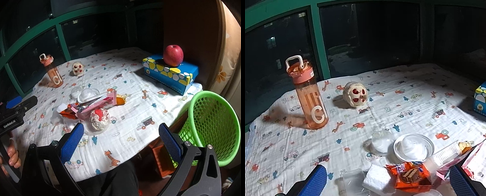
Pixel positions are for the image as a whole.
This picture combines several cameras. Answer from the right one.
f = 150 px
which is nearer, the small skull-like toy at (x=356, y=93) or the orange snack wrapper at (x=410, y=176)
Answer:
The orange snack wrapper, I think.
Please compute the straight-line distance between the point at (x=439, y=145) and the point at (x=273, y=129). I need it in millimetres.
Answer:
approx 577mm
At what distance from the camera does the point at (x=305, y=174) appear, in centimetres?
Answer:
31.5cm or so.
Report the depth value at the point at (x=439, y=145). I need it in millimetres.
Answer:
Depth: 327mm.
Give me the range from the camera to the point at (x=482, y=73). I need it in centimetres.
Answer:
Roughly 59.0cm from the viewpoint.
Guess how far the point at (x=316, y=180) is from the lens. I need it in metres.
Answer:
Close to 0.092m.
